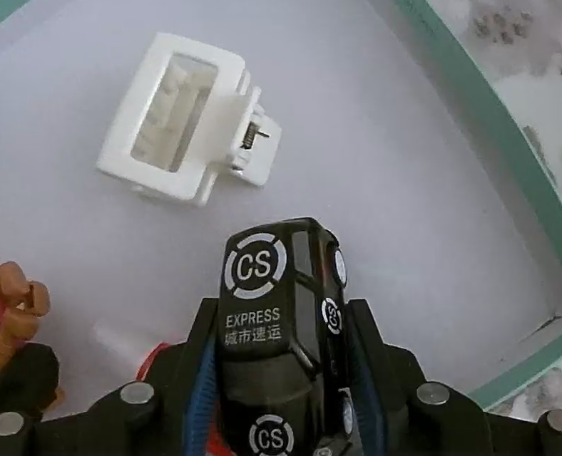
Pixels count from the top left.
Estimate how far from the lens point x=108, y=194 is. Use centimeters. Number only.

15.8

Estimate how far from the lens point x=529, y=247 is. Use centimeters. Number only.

12.8

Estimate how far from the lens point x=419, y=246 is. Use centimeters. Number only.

13.7

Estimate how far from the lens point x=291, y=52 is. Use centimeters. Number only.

15.5

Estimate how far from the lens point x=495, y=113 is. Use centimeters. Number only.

11.7

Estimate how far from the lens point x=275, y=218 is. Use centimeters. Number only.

14.6

